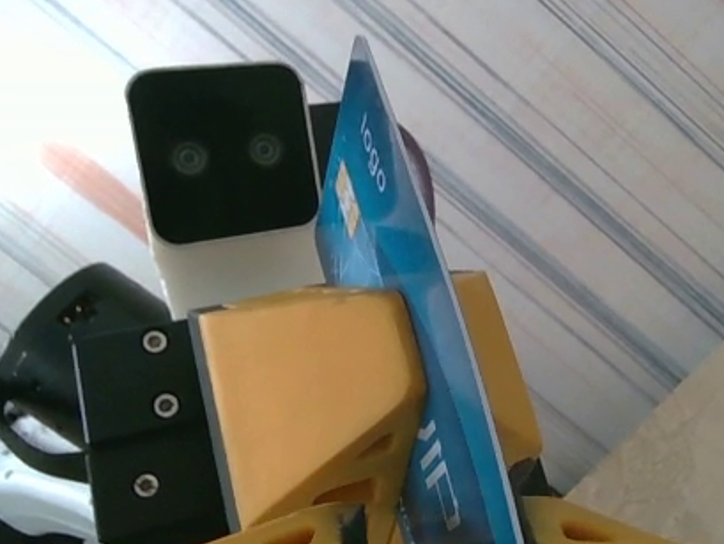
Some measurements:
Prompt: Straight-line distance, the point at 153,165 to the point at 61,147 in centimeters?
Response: About 60.6 cm

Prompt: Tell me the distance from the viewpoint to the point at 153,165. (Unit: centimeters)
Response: About 16.9 cm

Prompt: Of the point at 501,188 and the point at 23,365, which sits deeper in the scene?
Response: The point at 501,188

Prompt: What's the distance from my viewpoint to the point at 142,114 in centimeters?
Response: About 16.8 cm

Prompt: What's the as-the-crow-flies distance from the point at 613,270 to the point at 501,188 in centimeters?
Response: About 13.6 cm

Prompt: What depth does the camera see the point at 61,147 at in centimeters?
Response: About 71.6 cm

